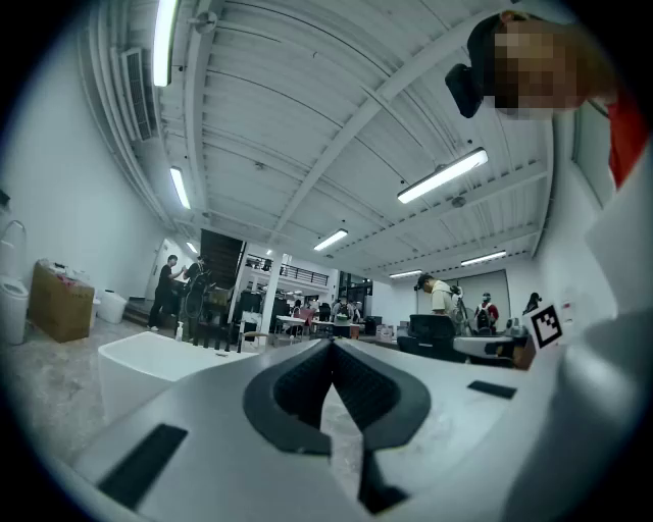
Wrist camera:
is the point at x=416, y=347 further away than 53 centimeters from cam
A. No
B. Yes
B. Yes
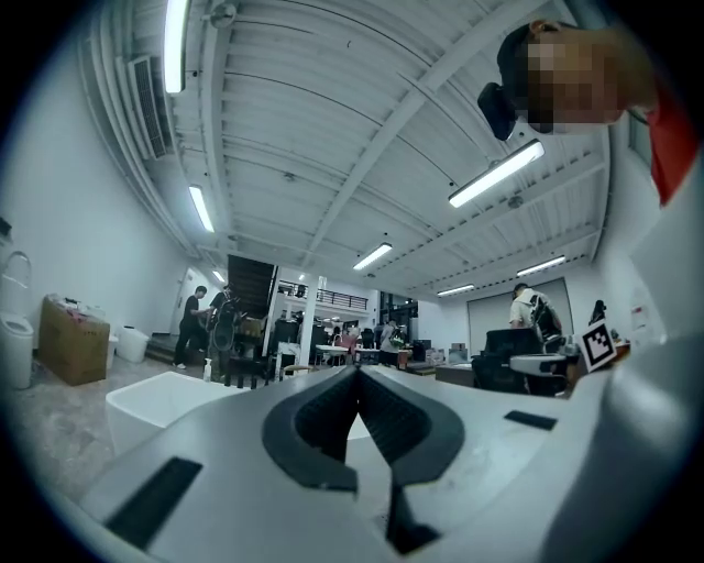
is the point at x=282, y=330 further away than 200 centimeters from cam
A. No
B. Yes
B. Yes
